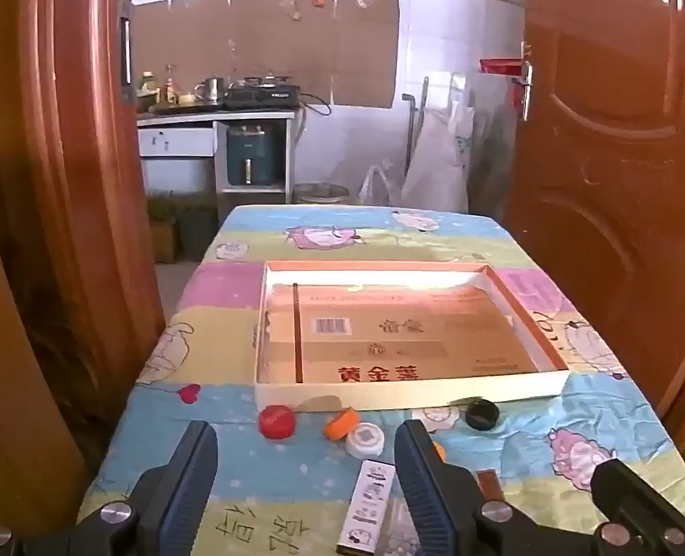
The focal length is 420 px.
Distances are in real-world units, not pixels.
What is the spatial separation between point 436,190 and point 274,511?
155.1cm

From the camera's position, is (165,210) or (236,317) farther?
(165,210)

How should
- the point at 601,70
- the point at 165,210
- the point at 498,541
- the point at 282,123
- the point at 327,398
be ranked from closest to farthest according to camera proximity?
the point at 498,541
the point at 327,398
the point at 601,70
the point at 282,123
the point at 165,210

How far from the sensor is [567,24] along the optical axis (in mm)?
809

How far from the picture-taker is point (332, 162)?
7.316ft

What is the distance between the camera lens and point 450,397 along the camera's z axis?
353 millimetres

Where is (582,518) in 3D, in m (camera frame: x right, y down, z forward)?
(0.191, 0.177, 0.247)

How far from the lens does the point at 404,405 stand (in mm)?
351

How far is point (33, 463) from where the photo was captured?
204mm

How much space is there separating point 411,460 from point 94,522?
0.07 m

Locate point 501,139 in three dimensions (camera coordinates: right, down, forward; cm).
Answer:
(70.2, -61.7, 169.4)

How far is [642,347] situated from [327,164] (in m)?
1.86

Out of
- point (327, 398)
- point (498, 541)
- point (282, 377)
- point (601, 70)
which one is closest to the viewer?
point (498, 541)

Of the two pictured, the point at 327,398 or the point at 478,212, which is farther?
the point at 478,212

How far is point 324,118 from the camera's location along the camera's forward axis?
2129 mm

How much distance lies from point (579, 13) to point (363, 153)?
1.54 meters

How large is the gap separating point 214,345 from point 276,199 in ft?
5.23

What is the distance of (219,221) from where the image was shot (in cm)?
193.4

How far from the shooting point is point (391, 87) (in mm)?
2121

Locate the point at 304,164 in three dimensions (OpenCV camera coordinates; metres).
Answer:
(-0.199, -0.613, 2.214)

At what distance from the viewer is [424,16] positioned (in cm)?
194.2

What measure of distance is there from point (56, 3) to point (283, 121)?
5.533 feet

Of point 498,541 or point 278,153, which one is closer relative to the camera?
point 498,541
